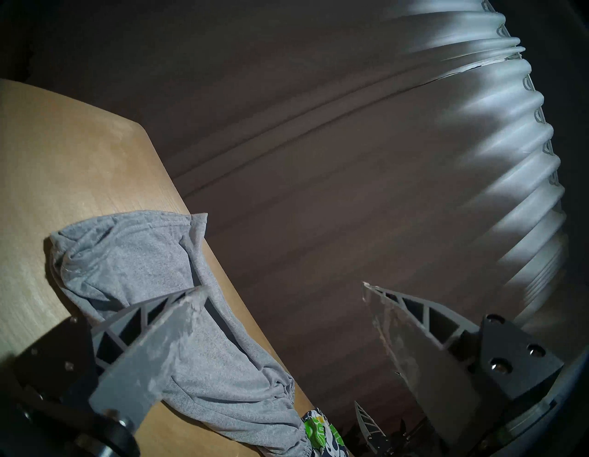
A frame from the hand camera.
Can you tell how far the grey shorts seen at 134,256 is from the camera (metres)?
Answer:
About 0.208m from the camera.
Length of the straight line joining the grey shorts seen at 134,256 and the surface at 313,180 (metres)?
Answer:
Best guess: 0.802m.
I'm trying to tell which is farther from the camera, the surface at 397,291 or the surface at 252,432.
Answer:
The surface at 397,291 is farther.
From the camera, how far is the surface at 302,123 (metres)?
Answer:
It's about 0.879m away.
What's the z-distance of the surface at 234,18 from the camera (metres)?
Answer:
About 0.756m.
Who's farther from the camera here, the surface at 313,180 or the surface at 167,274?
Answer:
I think the surface at 313,180.
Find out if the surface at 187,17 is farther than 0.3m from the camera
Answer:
Yes
